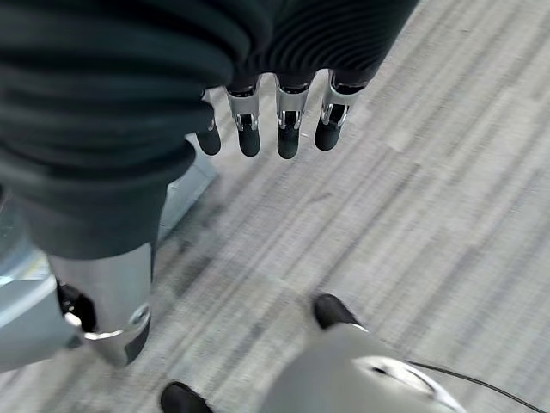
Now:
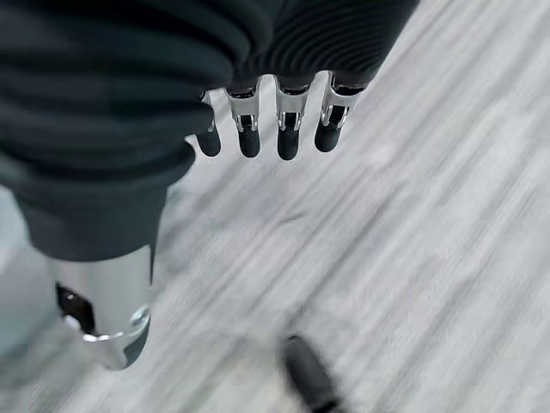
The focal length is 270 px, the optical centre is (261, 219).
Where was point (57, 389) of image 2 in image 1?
hidden
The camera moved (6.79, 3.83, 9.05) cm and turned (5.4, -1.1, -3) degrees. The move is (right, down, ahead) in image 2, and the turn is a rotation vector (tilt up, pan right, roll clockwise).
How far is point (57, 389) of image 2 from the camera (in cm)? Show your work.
In image 1: hidden, so can't triangulate
Depth by eye ≈ 49.8 cm
